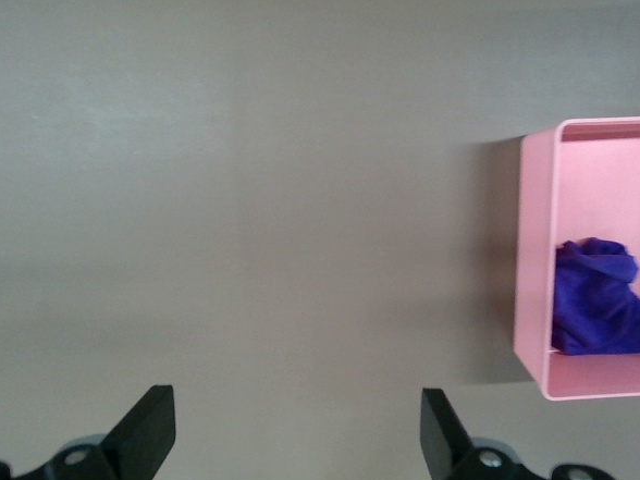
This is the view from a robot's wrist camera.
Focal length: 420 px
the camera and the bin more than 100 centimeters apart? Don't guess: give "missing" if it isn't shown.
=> no
